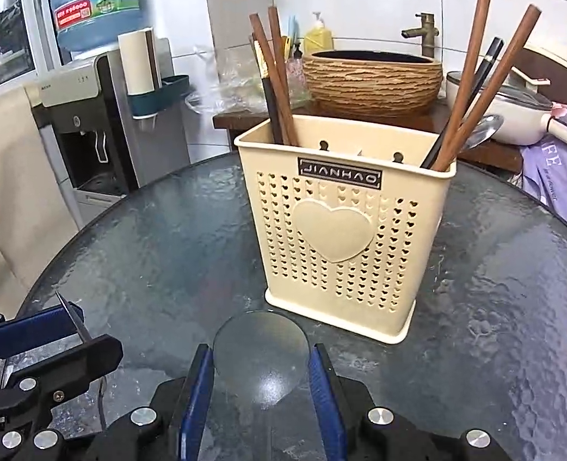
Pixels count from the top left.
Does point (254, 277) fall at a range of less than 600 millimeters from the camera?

yep

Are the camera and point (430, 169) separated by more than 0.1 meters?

yep

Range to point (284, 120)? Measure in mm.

258

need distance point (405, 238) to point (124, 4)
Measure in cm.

95.2

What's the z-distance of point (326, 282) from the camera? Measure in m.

0.261

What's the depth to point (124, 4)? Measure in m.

0.694

